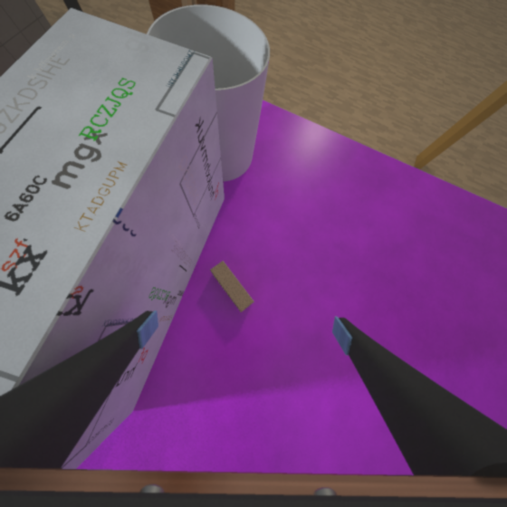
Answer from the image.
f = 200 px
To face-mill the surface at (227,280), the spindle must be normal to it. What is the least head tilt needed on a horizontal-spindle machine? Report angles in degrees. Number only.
90
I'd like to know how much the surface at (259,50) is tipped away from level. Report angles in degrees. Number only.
89
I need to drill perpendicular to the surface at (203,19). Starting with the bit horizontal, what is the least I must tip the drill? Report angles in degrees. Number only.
1
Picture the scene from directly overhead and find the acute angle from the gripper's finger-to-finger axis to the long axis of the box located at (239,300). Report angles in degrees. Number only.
50
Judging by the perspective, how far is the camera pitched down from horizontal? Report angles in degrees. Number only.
73
